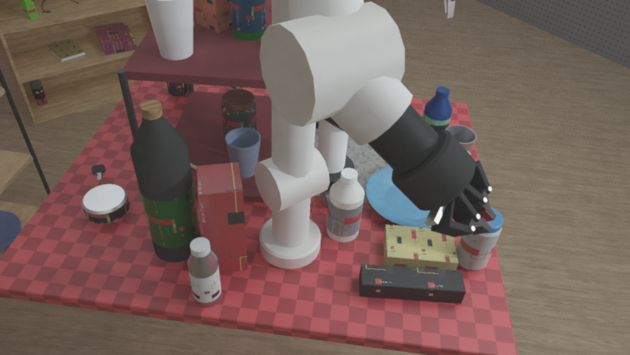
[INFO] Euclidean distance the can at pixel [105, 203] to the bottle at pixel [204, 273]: 31.1 cm
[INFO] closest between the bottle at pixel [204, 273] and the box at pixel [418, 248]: The bottle
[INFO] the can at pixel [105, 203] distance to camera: 97.0 cm
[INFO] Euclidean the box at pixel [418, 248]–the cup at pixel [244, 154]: 39.1 cm
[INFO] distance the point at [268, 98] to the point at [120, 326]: 97.0 cm
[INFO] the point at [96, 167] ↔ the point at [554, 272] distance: 170.9 cm
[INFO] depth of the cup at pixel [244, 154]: 102.0 cm
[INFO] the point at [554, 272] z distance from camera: 196.5 cm
